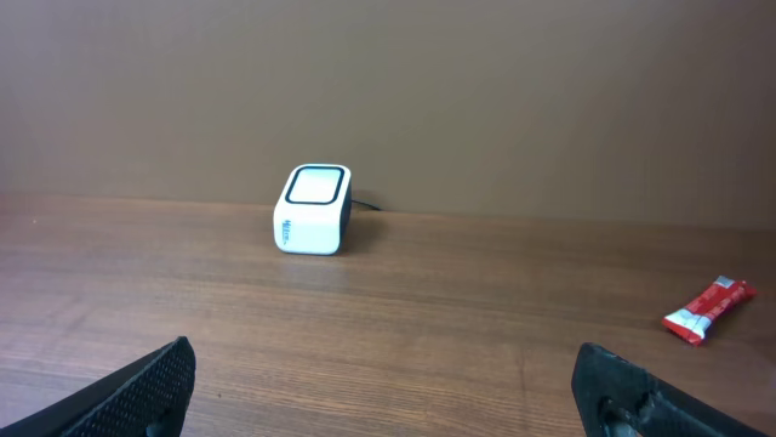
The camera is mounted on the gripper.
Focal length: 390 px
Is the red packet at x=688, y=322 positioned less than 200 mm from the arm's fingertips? Nope
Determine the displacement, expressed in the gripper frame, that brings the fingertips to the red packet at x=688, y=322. Right by 288 mm; down by 174 mm; forward by 227 mm
